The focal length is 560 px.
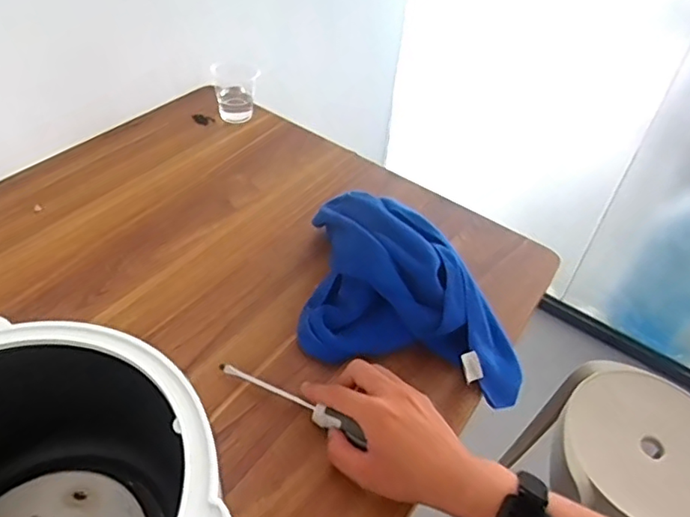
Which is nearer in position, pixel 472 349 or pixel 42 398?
pixel 42 398

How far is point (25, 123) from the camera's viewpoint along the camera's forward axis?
29.19 inches

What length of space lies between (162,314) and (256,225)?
0.16 m

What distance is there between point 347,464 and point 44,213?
45.3 cm

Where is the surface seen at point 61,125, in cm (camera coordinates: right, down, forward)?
(-39.1, -18.5, 77.1)

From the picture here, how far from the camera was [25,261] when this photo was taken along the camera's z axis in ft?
1.95

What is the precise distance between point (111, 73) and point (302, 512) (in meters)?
0.69

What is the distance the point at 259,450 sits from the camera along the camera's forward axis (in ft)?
1.56

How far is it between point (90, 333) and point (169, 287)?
0.26m

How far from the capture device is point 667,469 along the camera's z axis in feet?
2.62

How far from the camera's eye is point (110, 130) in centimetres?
81.0

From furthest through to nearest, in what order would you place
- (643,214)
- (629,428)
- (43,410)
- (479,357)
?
(643,214) → (629,428) → (479,357) → (43,410)

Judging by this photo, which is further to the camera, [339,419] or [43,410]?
[339,419]

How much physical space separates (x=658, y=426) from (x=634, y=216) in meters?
0.67

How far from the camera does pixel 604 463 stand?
0.79 metres

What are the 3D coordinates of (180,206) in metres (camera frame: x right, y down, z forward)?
(-0.198, -0.064, 0.678)

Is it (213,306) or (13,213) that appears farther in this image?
(13,213)

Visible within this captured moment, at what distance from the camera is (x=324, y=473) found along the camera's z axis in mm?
464

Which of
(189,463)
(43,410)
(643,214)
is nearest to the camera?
(189,463)

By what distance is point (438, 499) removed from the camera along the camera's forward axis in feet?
1.40

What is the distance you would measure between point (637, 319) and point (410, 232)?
3.723ft

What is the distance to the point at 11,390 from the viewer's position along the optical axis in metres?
0.38

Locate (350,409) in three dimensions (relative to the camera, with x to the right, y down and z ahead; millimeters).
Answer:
(5, 120, 459)
